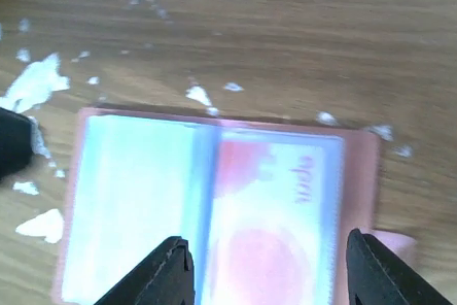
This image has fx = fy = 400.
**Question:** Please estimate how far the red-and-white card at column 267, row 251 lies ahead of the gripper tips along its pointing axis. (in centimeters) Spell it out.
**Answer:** Six centimetres

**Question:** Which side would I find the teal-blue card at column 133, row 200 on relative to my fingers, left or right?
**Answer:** Left

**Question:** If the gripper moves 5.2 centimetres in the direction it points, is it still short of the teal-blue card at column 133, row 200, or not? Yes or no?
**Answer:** Yes

